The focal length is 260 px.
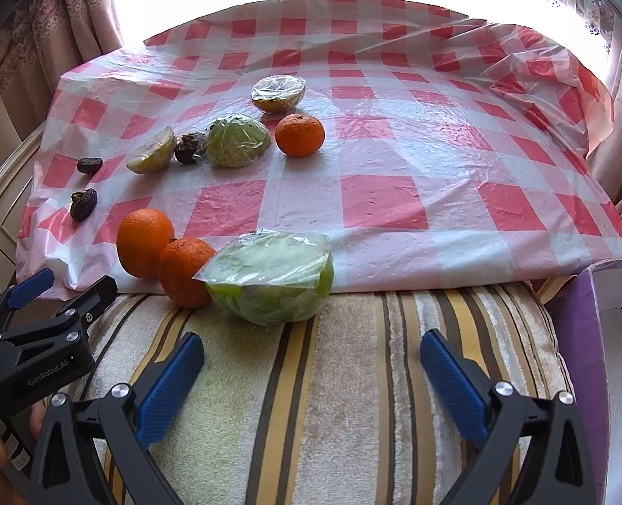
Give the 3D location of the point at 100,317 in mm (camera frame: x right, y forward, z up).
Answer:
(-136, 124, -40)

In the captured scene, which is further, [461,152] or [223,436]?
[461,152]

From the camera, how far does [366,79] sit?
1.129 ft

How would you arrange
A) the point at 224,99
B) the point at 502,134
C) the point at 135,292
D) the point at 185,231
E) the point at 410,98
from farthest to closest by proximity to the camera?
the point at 224,99
the point at 410,98
the point at 502,134
the point at 185,231
the point at 135,292

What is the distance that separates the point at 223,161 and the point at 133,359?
6.64 inches

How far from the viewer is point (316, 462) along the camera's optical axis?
0.067 meters

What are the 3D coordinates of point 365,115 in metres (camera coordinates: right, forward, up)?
(0.059, 0.256, 0.152)

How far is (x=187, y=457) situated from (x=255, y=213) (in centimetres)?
15.2

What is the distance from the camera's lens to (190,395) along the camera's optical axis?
0.284ft

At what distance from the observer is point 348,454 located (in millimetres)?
69

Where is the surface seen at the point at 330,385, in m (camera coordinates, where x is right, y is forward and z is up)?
(0.008, 0.091, -0.051)

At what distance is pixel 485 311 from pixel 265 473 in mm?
136

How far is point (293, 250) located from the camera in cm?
11.3

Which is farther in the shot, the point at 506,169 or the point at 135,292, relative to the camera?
the point at 506,169

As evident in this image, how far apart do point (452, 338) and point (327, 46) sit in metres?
0.572

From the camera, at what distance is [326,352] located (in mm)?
105

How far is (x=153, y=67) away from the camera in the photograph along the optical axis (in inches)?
14.41

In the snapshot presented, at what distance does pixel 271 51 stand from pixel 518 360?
2.006 ft

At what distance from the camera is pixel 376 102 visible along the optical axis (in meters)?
0.279

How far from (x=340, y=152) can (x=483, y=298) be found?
16.0cm

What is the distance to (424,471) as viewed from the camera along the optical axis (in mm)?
61

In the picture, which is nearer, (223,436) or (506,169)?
(223,436)

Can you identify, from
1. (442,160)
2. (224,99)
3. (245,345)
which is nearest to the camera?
(245,345)
